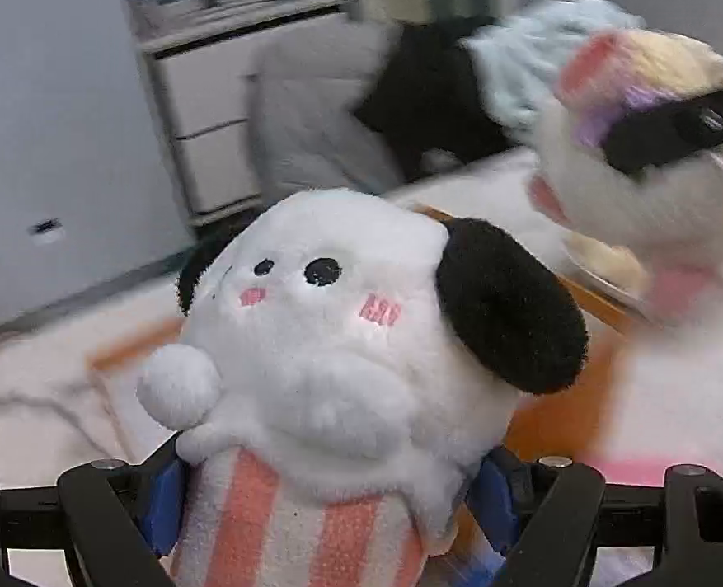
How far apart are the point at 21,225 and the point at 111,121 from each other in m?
0.442

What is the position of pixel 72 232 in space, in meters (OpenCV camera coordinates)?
(-0.937, -0.197, 1.846)

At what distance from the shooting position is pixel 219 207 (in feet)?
6.935

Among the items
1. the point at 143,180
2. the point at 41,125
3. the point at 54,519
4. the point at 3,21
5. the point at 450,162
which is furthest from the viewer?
the point at 143,180

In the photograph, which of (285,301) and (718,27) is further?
(718,27)

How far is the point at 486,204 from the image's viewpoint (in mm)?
685

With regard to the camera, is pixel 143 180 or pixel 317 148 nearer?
pixel 317 148

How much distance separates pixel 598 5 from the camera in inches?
31.91

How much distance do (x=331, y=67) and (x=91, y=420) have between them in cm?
77.0

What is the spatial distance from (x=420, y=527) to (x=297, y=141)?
1016 mm

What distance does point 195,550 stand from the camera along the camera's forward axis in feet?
0.344

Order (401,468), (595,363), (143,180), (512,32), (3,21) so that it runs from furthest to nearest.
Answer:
(143,180) > (3,21) > (512,32) > (595,363) > (401,468)

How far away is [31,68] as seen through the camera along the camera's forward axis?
1.543m

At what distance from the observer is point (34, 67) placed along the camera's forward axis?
1.546 metres

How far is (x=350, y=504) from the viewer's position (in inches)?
4.17

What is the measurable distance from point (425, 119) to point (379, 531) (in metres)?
0.964

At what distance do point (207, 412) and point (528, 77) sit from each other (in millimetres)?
836

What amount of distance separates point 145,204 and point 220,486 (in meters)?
1.984

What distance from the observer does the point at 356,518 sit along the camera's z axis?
105 mm

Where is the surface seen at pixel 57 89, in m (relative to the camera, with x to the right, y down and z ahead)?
(-0.907, -0.613, 1.614)

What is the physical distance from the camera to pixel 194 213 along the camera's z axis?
2.082m

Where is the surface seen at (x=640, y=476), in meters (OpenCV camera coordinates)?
(0.182, 0.119, 0.359)

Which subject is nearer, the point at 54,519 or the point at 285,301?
the point at 54,519
